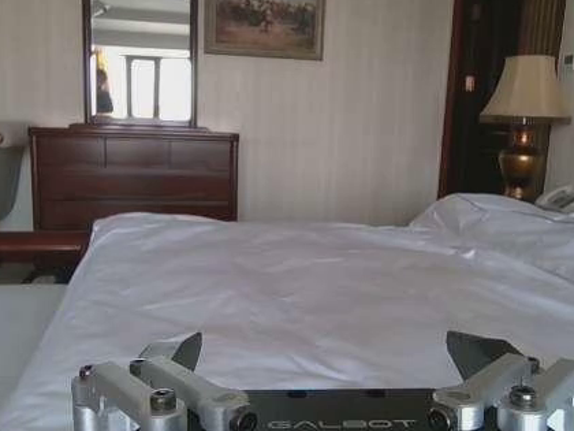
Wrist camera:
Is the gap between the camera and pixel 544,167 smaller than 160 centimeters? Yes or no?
No
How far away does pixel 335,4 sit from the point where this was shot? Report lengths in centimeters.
Approximately 364.7 centimeters.
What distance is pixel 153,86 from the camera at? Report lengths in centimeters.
Looks like 346.1 centimeters.
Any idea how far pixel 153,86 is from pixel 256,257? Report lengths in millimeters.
Close to 2502 millimeters.
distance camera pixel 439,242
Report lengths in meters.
Pixel 439,242 sits about 1.588 meters away.
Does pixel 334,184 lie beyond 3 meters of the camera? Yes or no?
Yes
